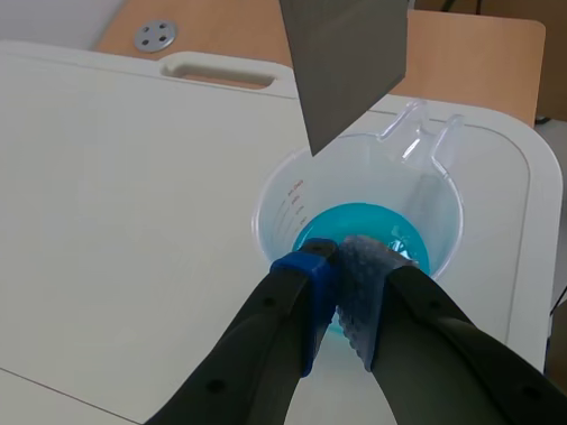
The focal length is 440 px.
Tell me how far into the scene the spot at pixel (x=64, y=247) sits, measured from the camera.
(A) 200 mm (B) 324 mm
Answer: B
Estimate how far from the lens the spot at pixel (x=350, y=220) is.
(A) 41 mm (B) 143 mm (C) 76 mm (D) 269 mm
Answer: D
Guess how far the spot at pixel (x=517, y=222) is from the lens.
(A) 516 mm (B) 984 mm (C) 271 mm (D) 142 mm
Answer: C
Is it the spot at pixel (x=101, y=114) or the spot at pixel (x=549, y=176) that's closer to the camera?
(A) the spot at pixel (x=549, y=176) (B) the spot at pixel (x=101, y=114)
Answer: A
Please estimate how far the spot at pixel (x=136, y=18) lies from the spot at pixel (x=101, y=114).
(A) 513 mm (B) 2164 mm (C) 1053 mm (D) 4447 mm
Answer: A
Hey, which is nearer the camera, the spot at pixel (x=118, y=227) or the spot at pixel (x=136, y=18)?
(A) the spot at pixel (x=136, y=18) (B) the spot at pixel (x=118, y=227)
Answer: B
